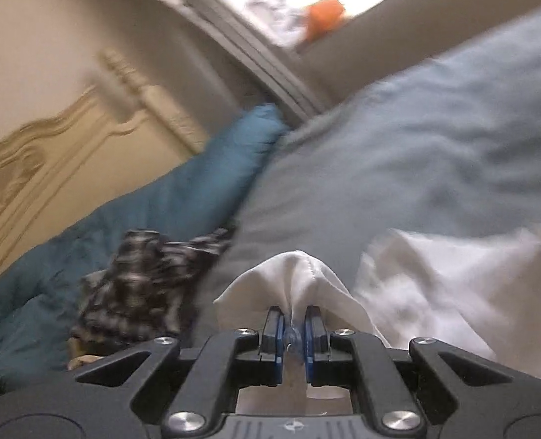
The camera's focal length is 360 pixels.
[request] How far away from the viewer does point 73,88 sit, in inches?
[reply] 52.3
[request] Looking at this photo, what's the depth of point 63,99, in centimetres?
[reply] 129.2
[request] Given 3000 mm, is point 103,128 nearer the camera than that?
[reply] Yes
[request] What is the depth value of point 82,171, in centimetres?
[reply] 129.8
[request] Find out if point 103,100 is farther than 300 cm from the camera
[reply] No
